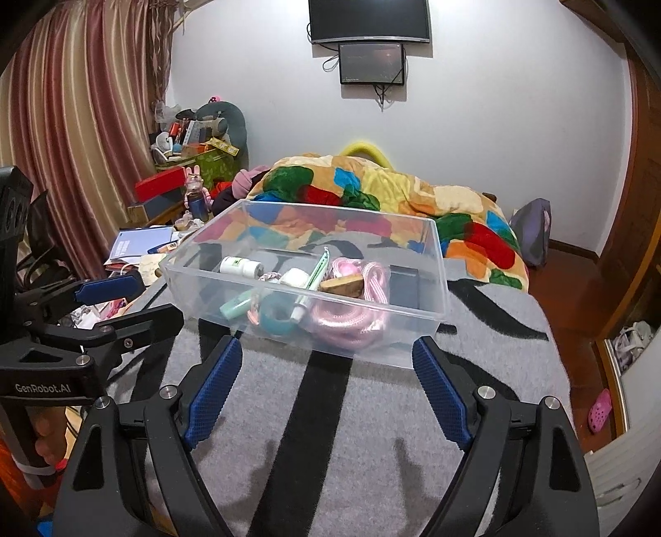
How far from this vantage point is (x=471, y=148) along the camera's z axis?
4.256 feet

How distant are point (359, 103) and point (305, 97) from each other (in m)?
0.36

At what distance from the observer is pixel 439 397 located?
80mm

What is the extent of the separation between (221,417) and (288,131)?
181.5cm

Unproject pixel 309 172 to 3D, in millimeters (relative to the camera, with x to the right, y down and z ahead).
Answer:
(-47, -319, 757)

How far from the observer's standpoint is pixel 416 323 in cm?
16.8

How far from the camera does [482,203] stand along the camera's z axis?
0.71m

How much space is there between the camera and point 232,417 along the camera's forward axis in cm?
16.9

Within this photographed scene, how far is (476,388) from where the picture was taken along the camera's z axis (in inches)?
2.77

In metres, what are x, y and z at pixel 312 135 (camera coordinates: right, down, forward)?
(-0.080, -0.950, 1.571)

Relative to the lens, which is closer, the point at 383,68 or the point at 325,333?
the point at 325,333

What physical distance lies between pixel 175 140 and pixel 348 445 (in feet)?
6.98

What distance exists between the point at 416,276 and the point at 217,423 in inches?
10.62

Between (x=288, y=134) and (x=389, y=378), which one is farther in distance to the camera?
(x=288, y=134)

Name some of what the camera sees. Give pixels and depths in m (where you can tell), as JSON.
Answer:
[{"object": "white tube", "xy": [318, 269], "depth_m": 0.260}, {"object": "screen", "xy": [372, 62], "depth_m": 1.093}, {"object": "teal tape roll", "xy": [277, 318], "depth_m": 0.207}, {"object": "coiled pink rope", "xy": [351, 314]}]

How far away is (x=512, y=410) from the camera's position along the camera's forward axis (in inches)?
2.32

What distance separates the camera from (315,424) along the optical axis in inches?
6.59

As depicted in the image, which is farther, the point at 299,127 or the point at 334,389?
the point at 299,127
